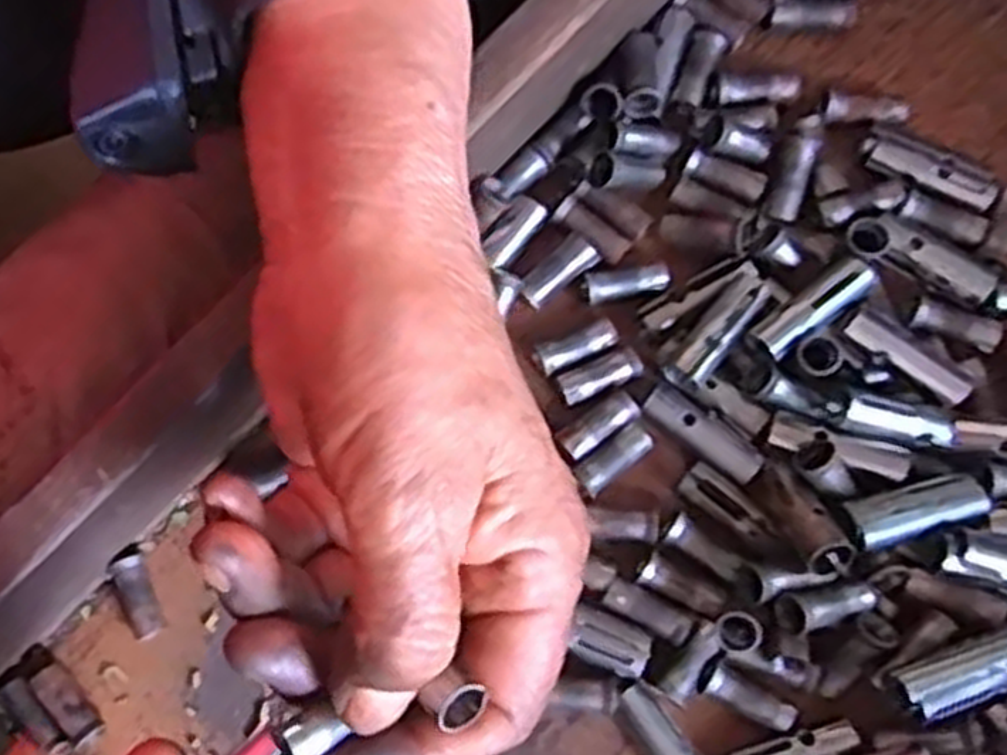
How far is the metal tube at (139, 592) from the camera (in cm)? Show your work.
Endpoints: (122, 552), (149, 638)
Physical size ≈ 2.7 cm
Size in pixels = √((149 − 122)² + (638 − 552)²) = 90 px
Focal length ≈ 1080 px
Depth = focal length × physical size ÷ size in pixels = 1080 × 2.7 ÷ 90 = 32.4 cm
